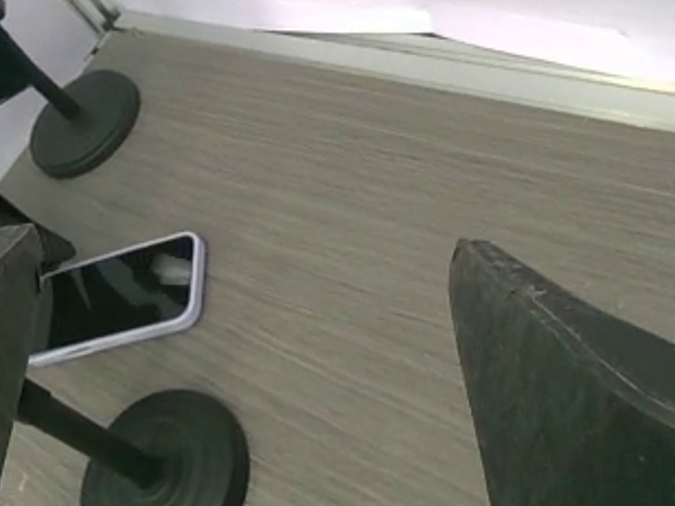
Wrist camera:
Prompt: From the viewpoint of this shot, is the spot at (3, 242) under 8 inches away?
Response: yes

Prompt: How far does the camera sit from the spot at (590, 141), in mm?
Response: about 530 millimetres

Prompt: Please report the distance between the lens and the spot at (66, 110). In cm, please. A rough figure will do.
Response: about 73 centimetres

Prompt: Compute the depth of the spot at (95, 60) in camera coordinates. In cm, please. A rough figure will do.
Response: about 80 centimetres

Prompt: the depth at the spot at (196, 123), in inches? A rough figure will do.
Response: about 27 inches

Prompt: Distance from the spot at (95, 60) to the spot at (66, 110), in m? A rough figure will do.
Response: about 0.10 metres

